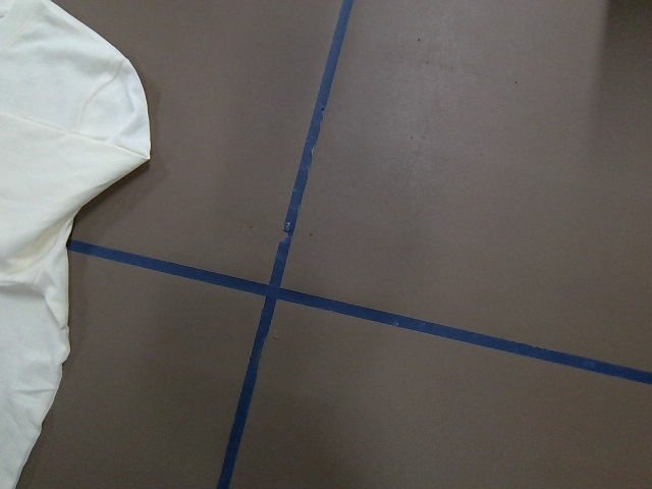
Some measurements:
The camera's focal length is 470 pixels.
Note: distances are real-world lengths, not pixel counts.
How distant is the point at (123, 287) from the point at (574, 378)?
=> around 39.7 cm
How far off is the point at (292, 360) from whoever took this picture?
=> around 40.4 cm
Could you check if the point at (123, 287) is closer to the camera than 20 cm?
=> no
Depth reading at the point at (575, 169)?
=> around 43.0 cm
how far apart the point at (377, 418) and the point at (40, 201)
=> around 35.1 cm
